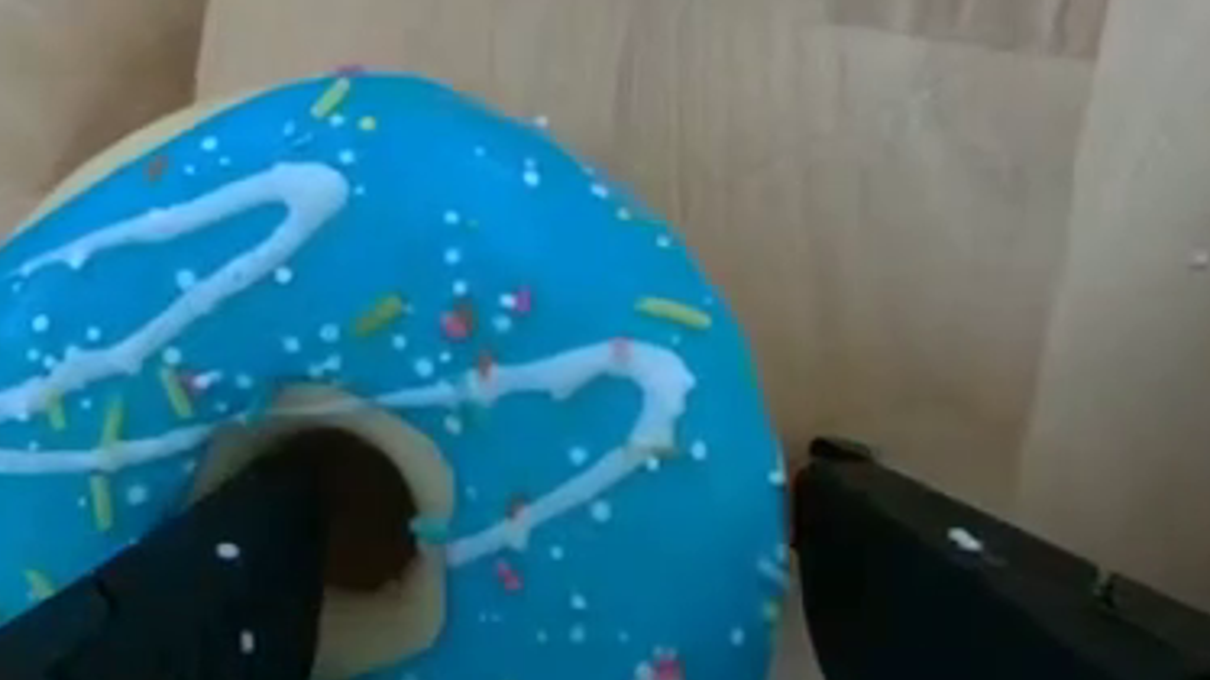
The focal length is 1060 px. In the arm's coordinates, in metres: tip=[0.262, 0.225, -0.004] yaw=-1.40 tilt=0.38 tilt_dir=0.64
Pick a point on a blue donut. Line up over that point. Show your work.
Blue donut: pixel (486, 331)
Going straight down, the gripper lands at: (559, 481)
Error right in the picture ≈ -0.004 m
Error up in the picture ≈ 0.016 m
Picture right, in the arm's axes = (cos(yaw), sin(yaw)) = (cos(-1.40), sin(-1.40)) = (0.170, -0.985)
Picture up, in the arm's axes = (-sin(yaw), cos(yaw)) = (0.985, 0.170)
Move = error right × picture right + error up × picture up = -0.004 × (0.170, -0.985) + 0.016 × (0.985, 0.170) = (0.015, 0.007) m
Goal = tip + move = (0.262, 0.225) + (0.015, 0.007) = (0.277, 0.232) m
Distance to move = √(0.015² + 0.007²) = 0.017 m
Already lined up (within 0.02 m)? 0.017 < 0.02, so yes
